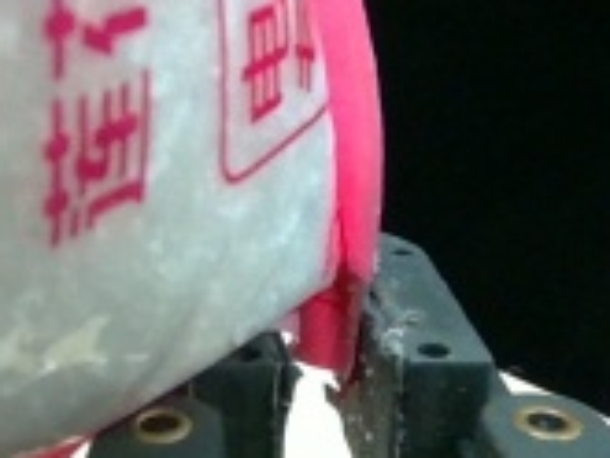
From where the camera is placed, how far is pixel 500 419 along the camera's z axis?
0.076 m

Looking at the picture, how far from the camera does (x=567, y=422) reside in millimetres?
76

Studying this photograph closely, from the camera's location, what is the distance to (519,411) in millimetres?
77

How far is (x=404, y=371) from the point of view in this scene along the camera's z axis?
78 mm

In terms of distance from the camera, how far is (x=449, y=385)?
0.079 metres

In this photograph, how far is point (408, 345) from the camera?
0.081 metres
